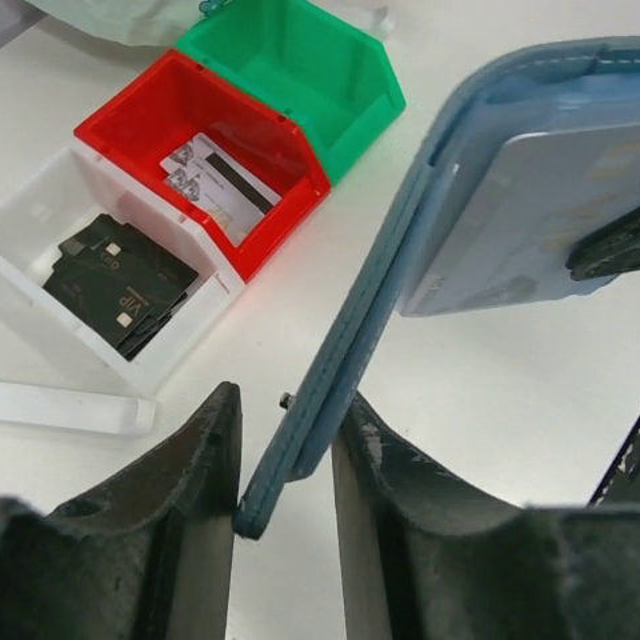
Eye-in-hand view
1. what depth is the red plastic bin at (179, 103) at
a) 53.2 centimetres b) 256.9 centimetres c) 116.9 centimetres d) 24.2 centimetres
a) 53.2 centimetres
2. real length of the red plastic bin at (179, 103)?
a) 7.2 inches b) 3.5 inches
a) 7.2 inches
